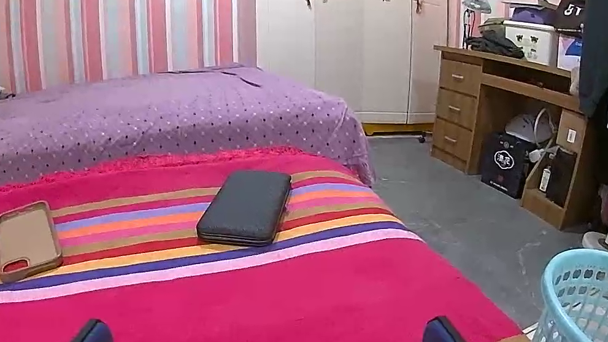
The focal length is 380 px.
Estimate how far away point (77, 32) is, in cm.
242.0
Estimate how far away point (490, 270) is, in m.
1.166
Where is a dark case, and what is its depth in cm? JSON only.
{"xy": [243, 215], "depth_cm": 39.3}
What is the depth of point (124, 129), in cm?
102.9
